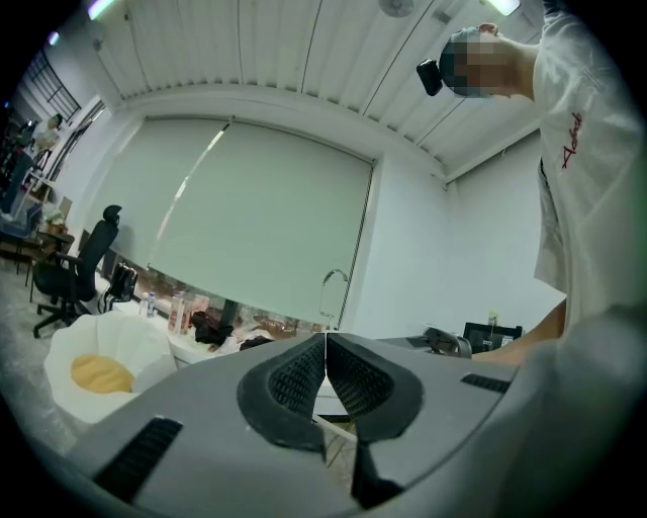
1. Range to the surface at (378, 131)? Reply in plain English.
Around 1.32 m.
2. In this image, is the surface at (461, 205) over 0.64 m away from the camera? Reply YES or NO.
YES.
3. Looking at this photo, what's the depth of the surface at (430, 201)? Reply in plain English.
Depth: 1.50 m.
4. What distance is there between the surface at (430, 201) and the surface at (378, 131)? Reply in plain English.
Just about 0.98 m.
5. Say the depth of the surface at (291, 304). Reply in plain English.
Close to 1.18 m.
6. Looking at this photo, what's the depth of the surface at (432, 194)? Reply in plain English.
The depth is 1.53 m.
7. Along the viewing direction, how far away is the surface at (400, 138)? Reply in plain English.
Somewhere near 1.40 m.
